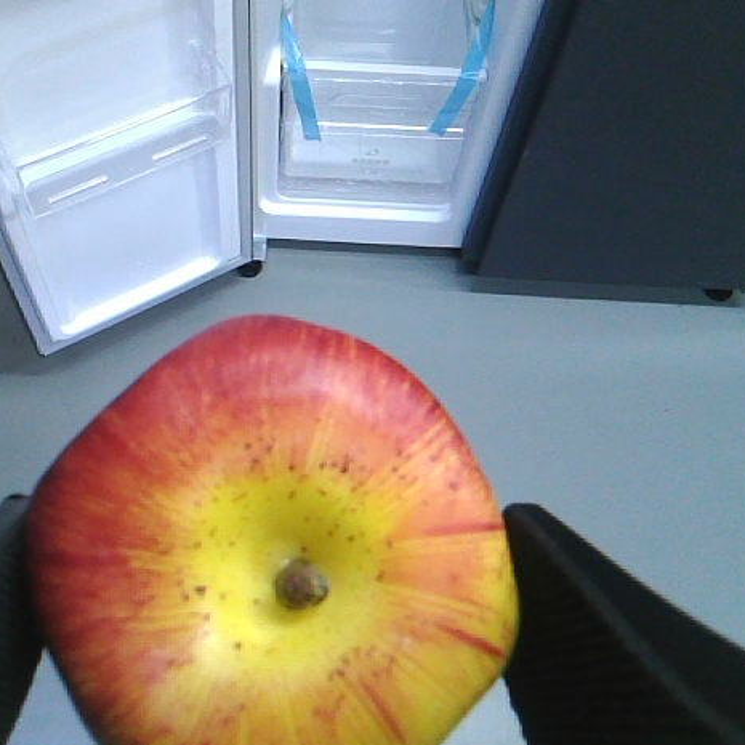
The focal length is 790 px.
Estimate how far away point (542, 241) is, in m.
1.259
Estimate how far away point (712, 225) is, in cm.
120.6
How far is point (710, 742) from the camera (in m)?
0.066
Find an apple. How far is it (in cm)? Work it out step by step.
Position in the image: (271, 564)
Edge pixels: (28, 542), (507, 542)
Size in the image = 507 - 28 = 479 px
Actual size ~ 6.6 cm
Depth = focal length * actual size / size in the image = 790 * 6.6 / 479 = 10.9 cm
